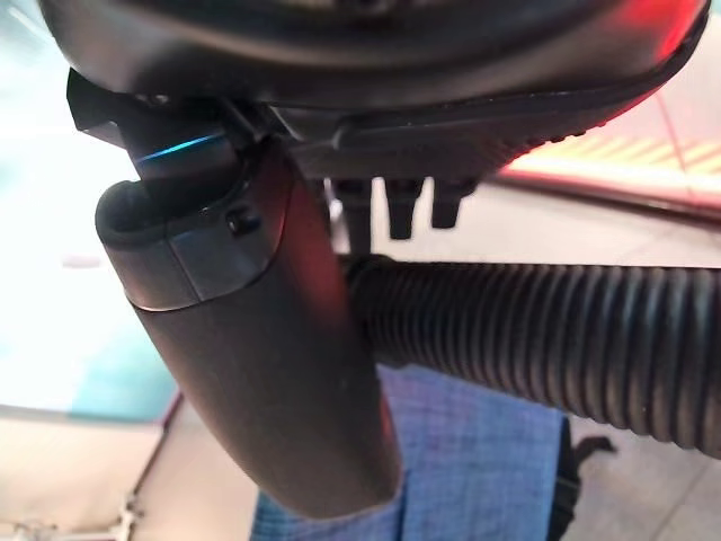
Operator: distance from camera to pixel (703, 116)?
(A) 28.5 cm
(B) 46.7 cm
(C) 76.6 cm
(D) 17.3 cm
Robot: (B)
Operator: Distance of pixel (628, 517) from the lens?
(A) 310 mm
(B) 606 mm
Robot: (B)
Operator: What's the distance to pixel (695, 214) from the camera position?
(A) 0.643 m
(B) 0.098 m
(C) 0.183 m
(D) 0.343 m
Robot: (A)
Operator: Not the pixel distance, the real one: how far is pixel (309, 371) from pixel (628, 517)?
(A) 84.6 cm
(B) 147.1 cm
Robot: (A)
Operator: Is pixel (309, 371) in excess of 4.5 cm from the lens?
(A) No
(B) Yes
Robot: (B)
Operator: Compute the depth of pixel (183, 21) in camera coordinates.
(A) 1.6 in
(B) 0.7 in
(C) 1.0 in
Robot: (A)
